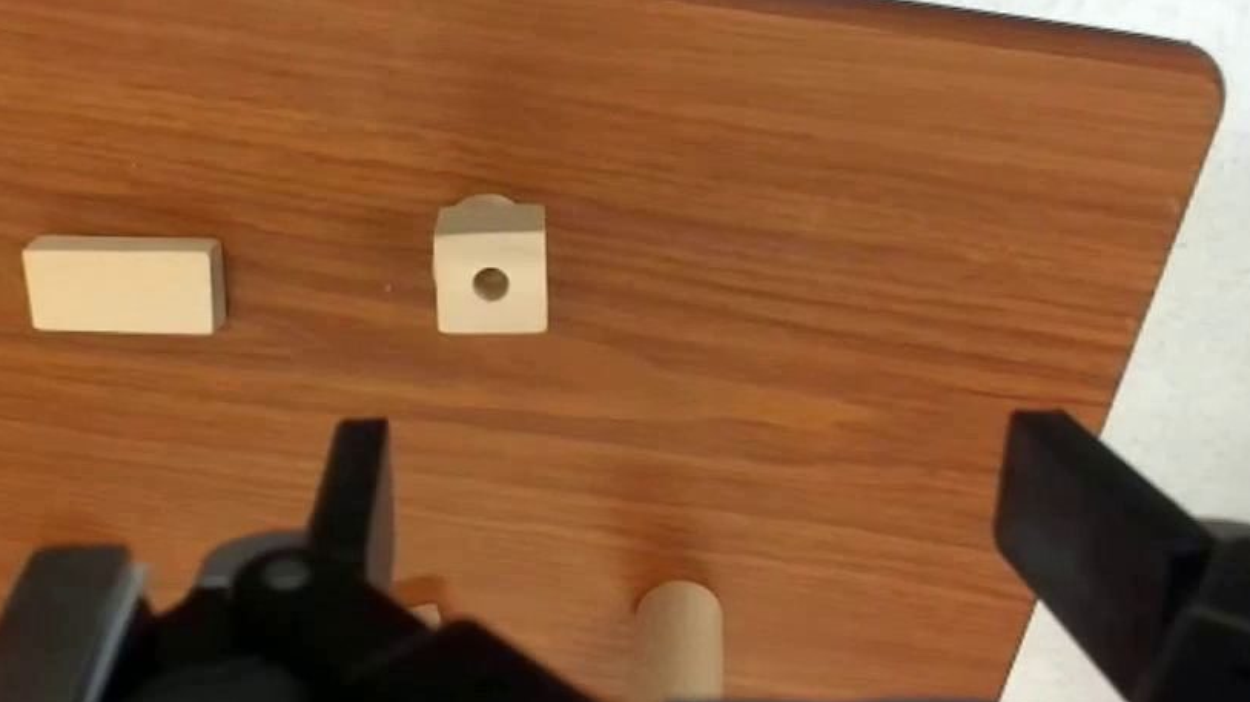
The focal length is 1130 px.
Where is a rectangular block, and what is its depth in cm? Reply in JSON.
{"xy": [112, 284], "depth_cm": 35.8}
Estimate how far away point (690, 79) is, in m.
0.339
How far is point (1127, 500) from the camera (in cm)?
13.1
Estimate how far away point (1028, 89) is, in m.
0.335
